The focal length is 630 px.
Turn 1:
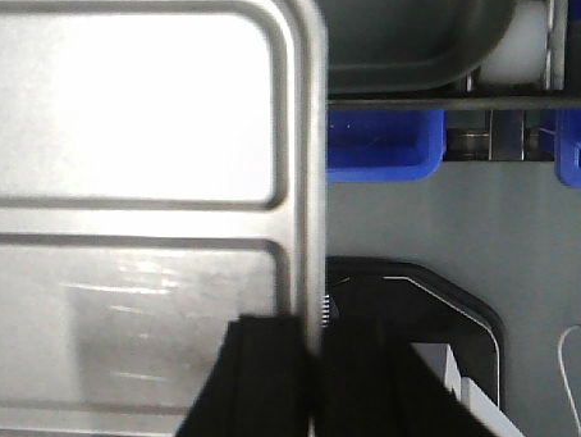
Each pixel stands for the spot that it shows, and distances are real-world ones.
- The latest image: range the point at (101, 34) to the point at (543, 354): 1042 mm
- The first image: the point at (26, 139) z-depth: 138 mm
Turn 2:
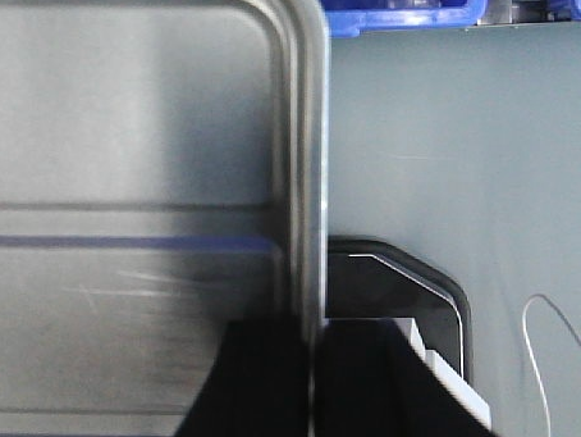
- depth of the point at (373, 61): 1137 mm
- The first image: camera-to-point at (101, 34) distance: 130 mm
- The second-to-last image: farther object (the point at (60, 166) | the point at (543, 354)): the point at (543, 354)
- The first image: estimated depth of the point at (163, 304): 144 mm
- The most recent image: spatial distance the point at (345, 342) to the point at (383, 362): 9 mm
